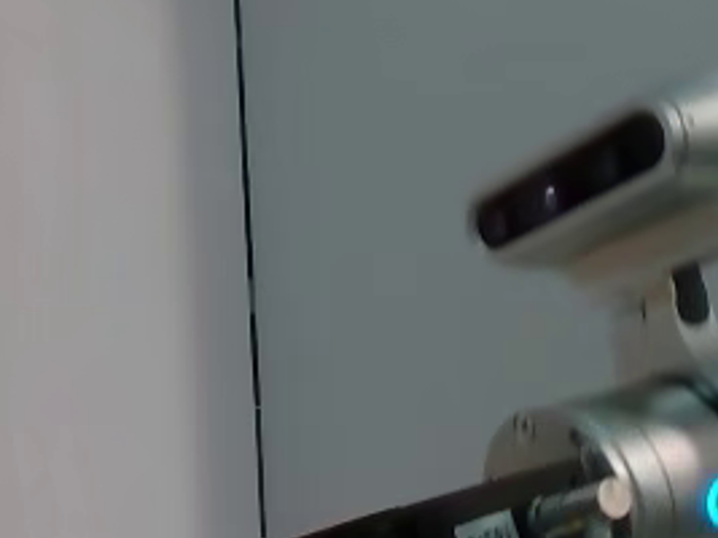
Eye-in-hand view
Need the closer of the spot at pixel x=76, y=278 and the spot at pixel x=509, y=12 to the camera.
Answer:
The spot at pixel x=76, y=278.
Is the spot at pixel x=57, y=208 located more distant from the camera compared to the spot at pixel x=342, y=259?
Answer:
No.
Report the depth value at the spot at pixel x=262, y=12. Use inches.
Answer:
38.3 inches.
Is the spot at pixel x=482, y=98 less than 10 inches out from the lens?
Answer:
No.
